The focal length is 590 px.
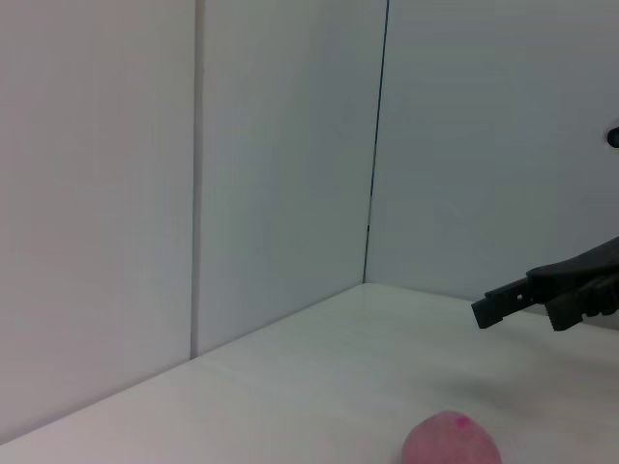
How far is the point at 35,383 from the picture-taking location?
0.45 metres

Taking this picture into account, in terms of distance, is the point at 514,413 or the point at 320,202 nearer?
the point at 514,413

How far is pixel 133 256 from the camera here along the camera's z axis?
1.670 ft

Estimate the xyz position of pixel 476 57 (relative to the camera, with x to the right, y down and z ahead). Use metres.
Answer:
(0.238, -0.244, 0.816)

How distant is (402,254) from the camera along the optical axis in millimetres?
903

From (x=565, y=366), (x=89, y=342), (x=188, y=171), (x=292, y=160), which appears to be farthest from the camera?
(x=292, y=160)

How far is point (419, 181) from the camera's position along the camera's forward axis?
87.6 centimetres

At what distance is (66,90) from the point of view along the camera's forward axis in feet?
1.41

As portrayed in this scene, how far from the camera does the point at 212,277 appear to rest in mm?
603

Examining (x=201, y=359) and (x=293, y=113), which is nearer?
(x=201, y=359)

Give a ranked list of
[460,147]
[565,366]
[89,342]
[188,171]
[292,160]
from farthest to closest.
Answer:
[460,147], [292,160], [565,366], [188,171], [89,342]

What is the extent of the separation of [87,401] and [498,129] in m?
0.62

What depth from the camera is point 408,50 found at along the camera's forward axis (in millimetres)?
862

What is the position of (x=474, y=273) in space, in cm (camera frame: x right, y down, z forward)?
(24.8, 5.5, 85.4)

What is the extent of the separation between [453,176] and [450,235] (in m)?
0.09

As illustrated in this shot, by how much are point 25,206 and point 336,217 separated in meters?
0.47

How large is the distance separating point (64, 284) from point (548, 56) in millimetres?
653

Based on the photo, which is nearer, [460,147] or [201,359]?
[201,359]

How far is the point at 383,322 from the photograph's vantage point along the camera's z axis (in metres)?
0.74

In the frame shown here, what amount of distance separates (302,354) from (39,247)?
0.960 ft

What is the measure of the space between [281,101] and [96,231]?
28.3 centimetres

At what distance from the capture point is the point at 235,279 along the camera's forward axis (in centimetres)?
63.8

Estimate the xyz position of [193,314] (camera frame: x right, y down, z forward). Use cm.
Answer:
(-10.8, 8.0, 58.7)
